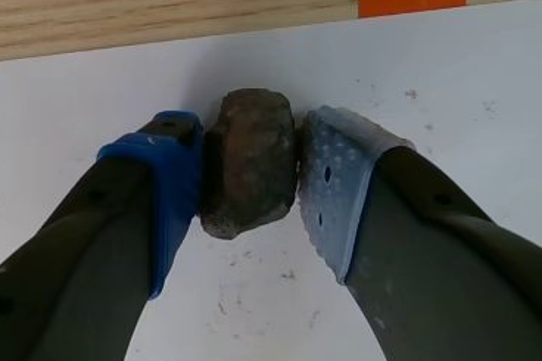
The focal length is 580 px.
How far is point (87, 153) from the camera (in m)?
0.121
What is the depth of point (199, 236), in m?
0.130
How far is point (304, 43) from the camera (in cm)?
11.1
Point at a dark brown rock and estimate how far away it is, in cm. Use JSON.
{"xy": [248, 192], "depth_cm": 12.2}
